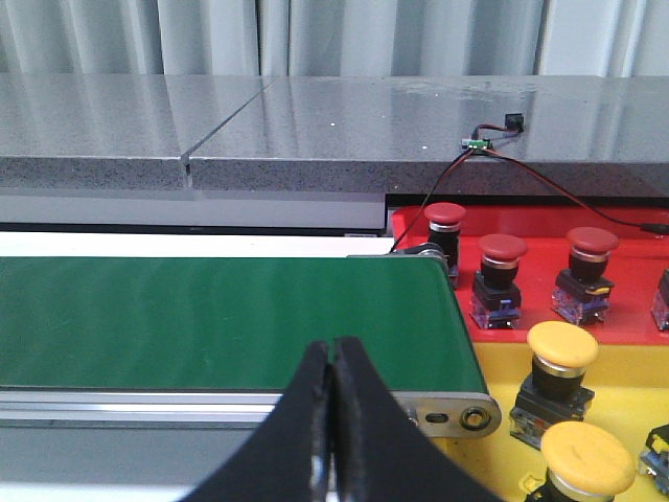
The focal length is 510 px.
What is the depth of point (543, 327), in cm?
30.9
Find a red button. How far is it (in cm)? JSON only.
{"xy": [498, 246], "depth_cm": 40.3}
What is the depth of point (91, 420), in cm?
28.4
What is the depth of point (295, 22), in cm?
110.1
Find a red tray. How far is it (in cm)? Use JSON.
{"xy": [638, 264], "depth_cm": 53.0}
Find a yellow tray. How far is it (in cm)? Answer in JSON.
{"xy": [628, 377], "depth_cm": 36.9}
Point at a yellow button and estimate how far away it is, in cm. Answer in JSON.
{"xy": [562, 344], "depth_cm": 29.5}
